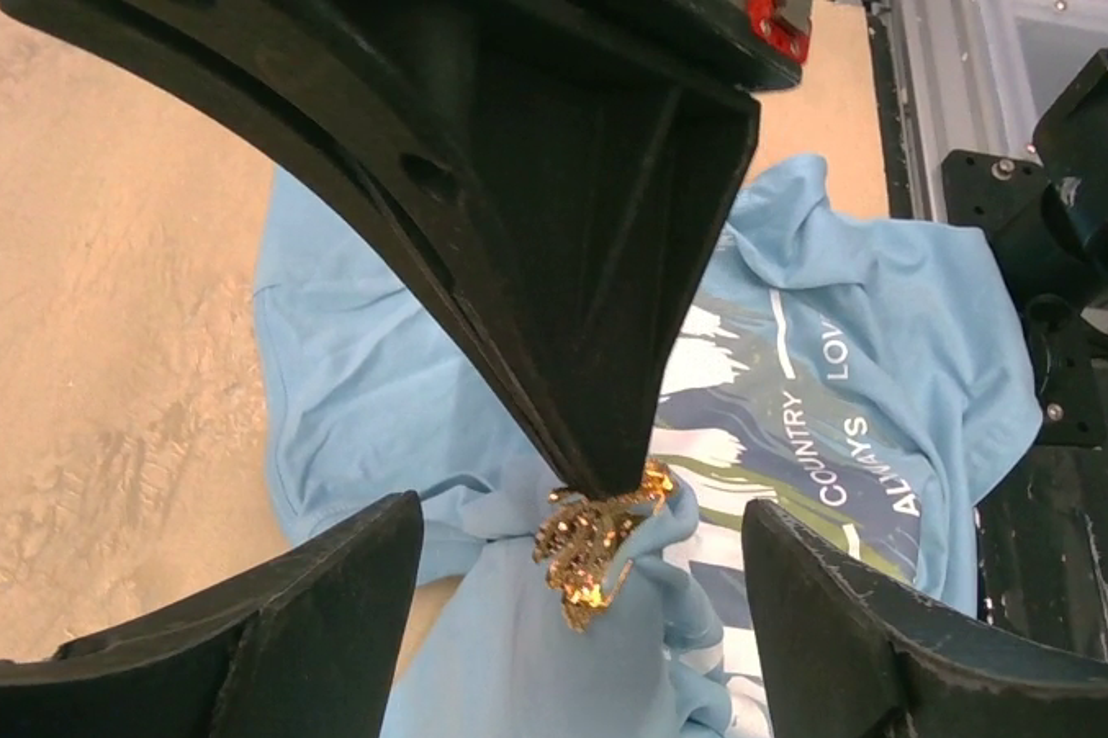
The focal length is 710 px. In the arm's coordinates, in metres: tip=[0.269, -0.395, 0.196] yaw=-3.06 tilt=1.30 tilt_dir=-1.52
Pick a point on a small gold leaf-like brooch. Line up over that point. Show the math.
Small gold leaf-like brooch: pixel (585, 531)
Spot straight below the gripper: (581, 512)
Offset right in the picture ≈ 0.002 m
Offset up in the picture ≈ -0.003 m
Picture right, in the arm's axes = (cos(yaw), sin(yaw)) = (cos(-3.06), sin(-3.06)) = (-0.997, -0.082)
Picture up, in the arm's axes = (-sin(yaw), cos(yaw)) = (0.082, -0.997)
Move = offset right × picture right + offset up × picture up = 0.002 × (-0.997, -0.082) + (-0.003) × (0.082, -0.997) = (-0.002, 0.003) m
Goal = tip + move = (0.269, -0.395) + (-0.002, 0.003) = (0.267, -0.392) m
Length of the move = √((-0.002)² + 0.003²) = 0.004 m
Already lined up (within 0.02 m)? 0.004 < 0.02, so yes
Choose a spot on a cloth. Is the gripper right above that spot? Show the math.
Cloth: pixel (532, 702)
Spot straight below the gripper: (581, 512)
Offset right in the picture ≈ -0.007 m
Offset up in the picture ≈ -0.029 m
Picture right, in the arm's axes = (cos(yaw), sin(yaw)) = (cos(-3.06), sin(-3.06)) = (-0.997, -0.082)
Picture up, in the arm's axes = (-sin(yaw), cos(yaw)) = (0.082, -0.997)
Move = offset right × picture right + offset up × picture up = -0.007 × (-0.997, -0.082) + (-0.029) × (0.082, -0.997) = (0.005, 0.029) m
Goal = tip + move = (0.269, -0.395) + (0.005, 0.029) = (0.274, -0.366) m
Length of the move = √(0.005² + 0.029²) = 0.029 m
Lined up (within 0.02 m)? 0.029 ≥ 0.02, so no
